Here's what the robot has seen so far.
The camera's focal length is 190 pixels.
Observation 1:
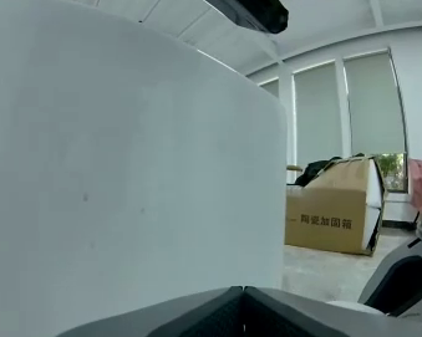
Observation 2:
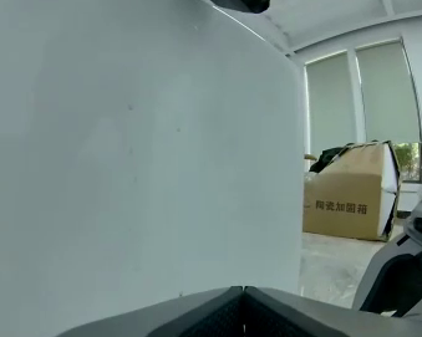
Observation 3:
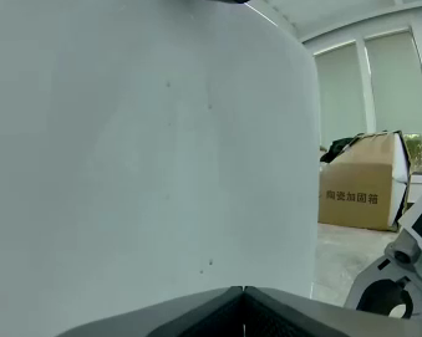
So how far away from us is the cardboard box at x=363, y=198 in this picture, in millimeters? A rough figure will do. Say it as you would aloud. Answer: Nine hundred seventy-four millimetres
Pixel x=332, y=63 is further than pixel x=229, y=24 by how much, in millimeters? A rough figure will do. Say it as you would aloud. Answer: Two thousand two hundred ninety-five millimetres
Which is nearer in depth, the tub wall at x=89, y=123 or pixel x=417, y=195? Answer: The tub wall at x=89, y=123
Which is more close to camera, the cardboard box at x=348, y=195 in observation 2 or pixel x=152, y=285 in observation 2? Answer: Pixel x=152, y=285 in observation 2
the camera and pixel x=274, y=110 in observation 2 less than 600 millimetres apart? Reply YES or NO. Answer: YES
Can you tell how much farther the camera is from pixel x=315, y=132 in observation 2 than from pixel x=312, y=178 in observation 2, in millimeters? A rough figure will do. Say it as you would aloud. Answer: One thousand five hundred ten millimetres
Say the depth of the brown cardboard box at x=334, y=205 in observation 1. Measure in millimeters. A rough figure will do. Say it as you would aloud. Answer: One thousand forty-five millimetres
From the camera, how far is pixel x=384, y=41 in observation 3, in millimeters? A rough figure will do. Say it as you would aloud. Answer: One thousand eight hundred thirteen millimetres
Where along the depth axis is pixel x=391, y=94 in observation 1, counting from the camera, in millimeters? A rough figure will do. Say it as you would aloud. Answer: One thousand eight hundred thirty-four millimetres
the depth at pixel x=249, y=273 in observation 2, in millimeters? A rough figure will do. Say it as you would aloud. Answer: Two hundred forty-nine millimetres
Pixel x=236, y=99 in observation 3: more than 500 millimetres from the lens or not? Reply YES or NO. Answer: NO
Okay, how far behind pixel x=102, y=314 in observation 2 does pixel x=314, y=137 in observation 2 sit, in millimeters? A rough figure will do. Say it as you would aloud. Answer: Two thousand six hundred forty millimetres
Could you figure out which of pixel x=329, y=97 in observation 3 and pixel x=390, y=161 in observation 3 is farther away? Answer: Pixel x=329, y=97 in observation 3
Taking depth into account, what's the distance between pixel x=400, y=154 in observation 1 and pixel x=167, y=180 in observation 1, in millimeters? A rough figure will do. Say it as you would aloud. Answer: Two thousand nine hundred thirty-eight millimetres
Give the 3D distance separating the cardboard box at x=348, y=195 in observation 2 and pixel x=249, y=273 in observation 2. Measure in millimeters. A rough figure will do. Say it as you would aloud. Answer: One thousand one hundred thirty-three millimetres
